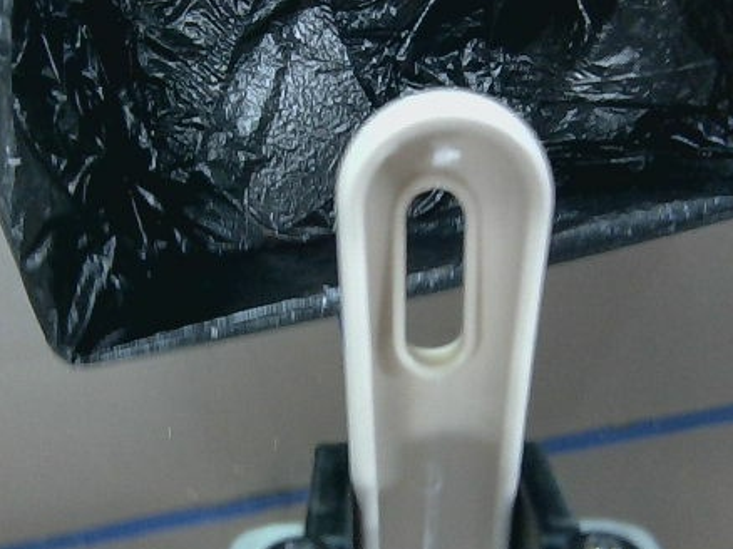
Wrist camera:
Tell me the distance from the camera to the spot at (681, 504). Roughly is fine.
0.42 meters
Tell me the distance from the camera to the spot at (138, 240). Roughly is fine.
0.36 meters
Tell me the distance from the camera to the spot at (20, 327). Roughly is fine.
0.41 meters
Tell me the distance from the camera to the spot at (9, 307). Roughly is fine.
0.40 meters
Tell me the distance from the camera to the spot at (571, 430). Roughly is fine.
0.41 meters
Tell me the distance from the camera to the spot at (527, 506). Roughly is fine.
0.13 meters
